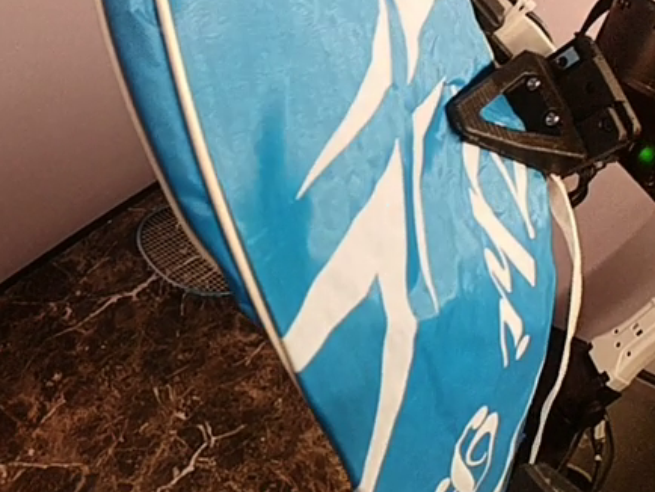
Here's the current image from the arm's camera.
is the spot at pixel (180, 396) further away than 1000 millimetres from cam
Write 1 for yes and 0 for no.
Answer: 0
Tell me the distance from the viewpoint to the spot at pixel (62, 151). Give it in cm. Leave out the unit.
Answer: 68.3
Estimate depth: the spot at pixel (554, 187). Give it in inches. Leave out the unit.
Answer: 10.4
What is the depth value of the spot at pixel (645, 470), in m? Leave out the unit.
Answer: 0.617
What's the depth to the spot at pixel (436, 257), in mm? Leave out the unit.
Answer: 179
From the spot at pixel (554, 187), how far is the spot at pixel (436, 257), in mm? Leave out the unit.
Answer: 125
